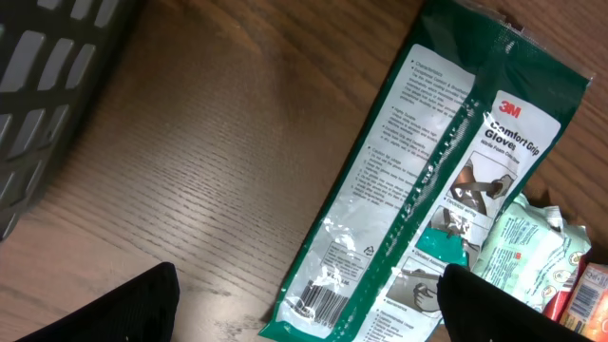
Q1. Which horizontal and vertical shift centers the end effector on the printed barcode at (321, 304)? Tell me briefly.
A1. Jog 1.3 cm right and 13.6 cm down.

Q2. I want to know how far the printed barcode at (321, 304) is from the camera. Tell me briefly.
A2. It's about 25.1 cm away.

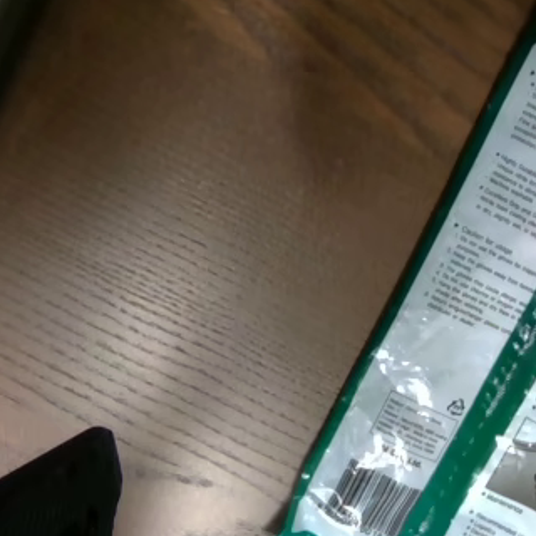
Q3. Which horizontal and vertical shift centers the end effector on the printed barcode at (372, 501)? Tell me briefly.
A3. Jog 1.3 cm right and 13.6 cm down.

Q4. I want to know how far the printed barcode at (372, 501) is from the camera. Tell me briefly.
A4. It's about 25.1 cm away.

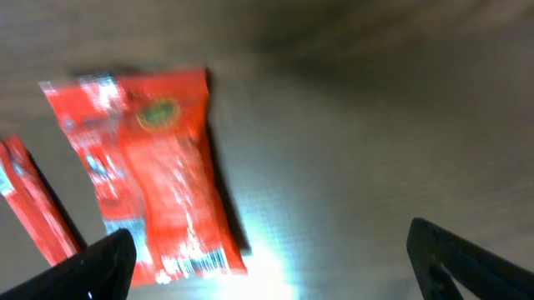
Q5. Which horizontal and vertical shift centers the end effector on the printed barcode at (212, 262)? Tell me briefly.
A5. Jog 3.8 cm left and 8.5 cm down.

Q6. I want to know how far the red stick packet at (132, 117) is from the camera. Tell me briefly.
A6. It's about 18.7 cm away.

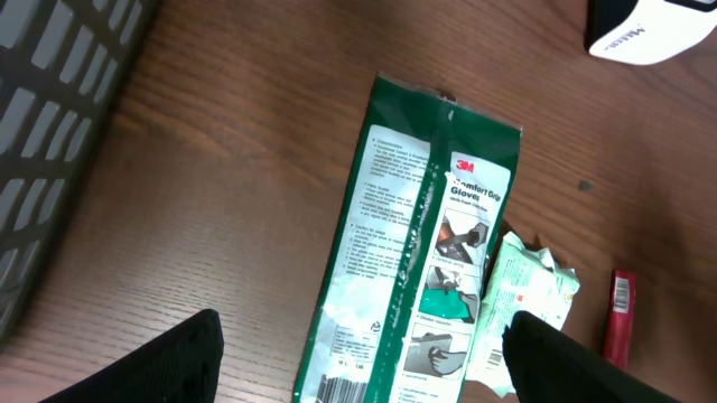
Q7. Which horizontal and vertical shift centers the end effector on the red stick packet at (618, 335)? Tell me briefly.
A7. Jog 25.1 cm right and 19.9 cm down.

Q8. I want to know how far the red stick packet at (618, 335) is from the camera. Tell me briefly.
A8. It's about 35.1 cm away.

